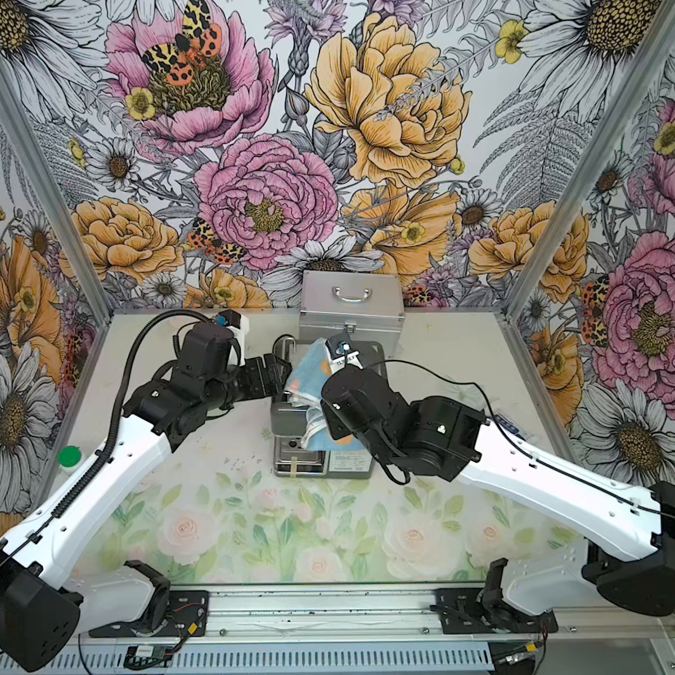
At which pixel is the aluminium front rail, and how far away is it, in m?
(274, 618), 0.765 m
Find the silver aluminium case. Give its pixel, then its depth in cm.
(358, 306), 104.3 cm
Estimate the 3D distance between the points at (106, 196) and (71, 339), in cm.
37.5
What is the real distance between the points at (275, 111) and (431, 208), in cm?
43.0
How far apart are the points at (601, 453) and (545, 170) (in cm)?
63.4
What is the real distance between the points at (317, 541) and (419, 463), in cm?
46.6
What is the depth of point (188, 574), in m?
0.801
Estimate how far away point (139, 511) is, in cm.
87.7
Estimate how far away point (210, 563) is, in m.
0.815
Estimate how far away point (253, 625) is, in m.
0.747
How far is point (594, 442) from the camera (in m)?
0.950
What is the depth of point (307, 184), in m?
0.981
